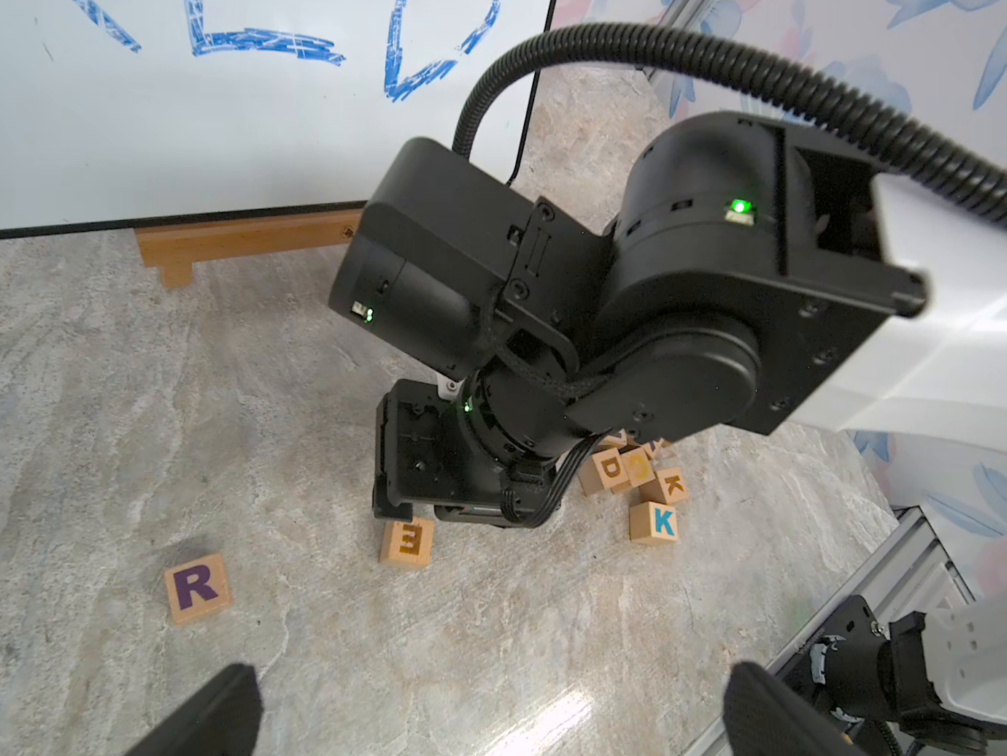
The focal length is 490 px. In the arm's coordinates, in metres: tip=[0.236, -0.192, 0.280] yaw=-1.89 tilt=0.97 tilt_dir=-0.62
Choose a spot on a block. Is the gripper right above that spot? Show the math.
Block: pixel (196, 582)
Where the gripper would land: (329, 659)
Error right in the picture ≈ -0.082 m
Error up in the picture ≈ 0.039 m
Picture right, in the arm's axes = (cos(yaw), sin(yaw)) = (cos(-1.89), sin(-1.89)) = (-0.314, -0.949)
Picture up, in the arm's axes = (-sin(yaw), cos(yaw)) = (0.949, -0.314)
Move = error right × picture right + error up × picture up = -0.082 × (-0.314, -0.949) + 0.039 × (0.949, -0.314) = (0.063, 0.066) m
New position = tip + move = (0.236, -0.192) + (0.063, 0.066) = (0.299, -0.126) m
Distance to move = √(0.063² + 0.066²) = 0.091 m
Lined up (within 0.02 m)? 0.091 ≥ 0.02, so no
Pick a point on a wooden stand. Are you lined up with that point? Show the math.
Wooden stand: pixel (172, 244)
Where the gripper would land: (329, 659)
Error right in the picture ≈ -0.136 m
Error up in the picture ≈ 0.229 m
Picture right, in the arm's axes = (cos(yaw), sin(yaw)) = (cos(-1.89), sin(-1.89)) = (-0.314, -0.949)
Picture up, in the arm's axes = (-sin(yaw), cos(yaw)) = (0.949, -0.314)
Move = error right × picture right + error up × picture up = -0.136 × (-0.314, -0.949) + 0.229 × (0.949, -0.314) = (0.260, 0.057) m
New position = tip + move = (0.236, -0.192) + (0.260, 0.057) = (0.496, -0.135) m
Distance to move = √(0.260² + 0.057²) = 0.266 m
Lined up (within 0.02 m)? 0.266 ≥ 0.02, so no
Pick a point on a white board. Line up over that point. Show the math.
White board: pixel (26, 95)
Where the gripper would land: (329, 659)
Error right in the picture ≈ -0.198 m
Error up in the picture ≈ 0.248 m
Picture right, in the arm's axes = (cos(yaw), sin(yaw)) = (cos(-1.89), sin(-1.89)) = (-0.314, -0.949)
Picture up, in the arm's axes = (-sin(yaw), cos(yaw)) = (0.949, -0.314)
Move = error right × picture right + error up × picture up = -0.198 × (-0.314, -0.949) + 0.248 × (0.949, -0.314) = (0.298, 0.110) m
New position = tip + move = (0.236, -0.192) + (0.298, 0.110) = (0.534, -0.082) m
Distance to move = √(0.298² + 0.110²) = 0.318 m
Lined up before moving (within 0.02 m)? 0.318 ≥ 0.02, so no
